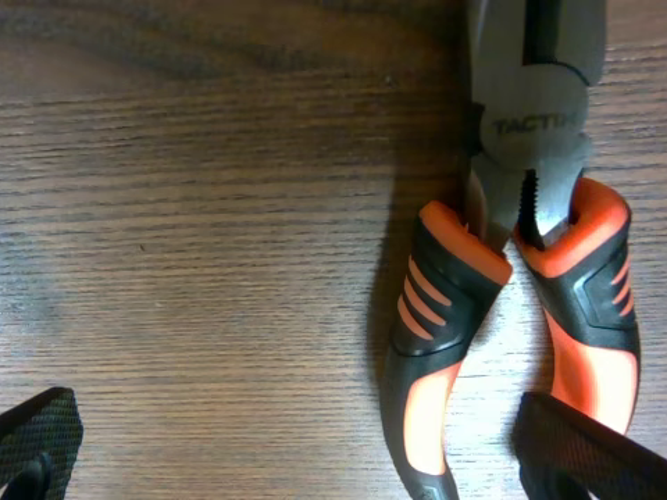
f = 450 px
Looking through the camera, the spot at pixel (241, 339) is about 10.8 centimetres away.
The camera is separated from the spot at pixel (574, 435) by 7.8 centimetres.
The distance separating the spot at pixel (116, 357) and the spot at pixel (574, 435) is roughly 10.0 centimetres.
A string stretched from the spot at pixel (241, 339) to the spot at pixel (649, 322) would measure 9.6 centimetres.
The camera sees the spot at pixel (111, 209) at a depth of 9.0 centimetres.
As the crow flies, the spot at pixel (111, 209) to the spot at pixel (309, 218) is 4.1 centimetres.
Relative to the camera, the spot at pixel (116, 357) sits at a depth of 11.0 centimetres.
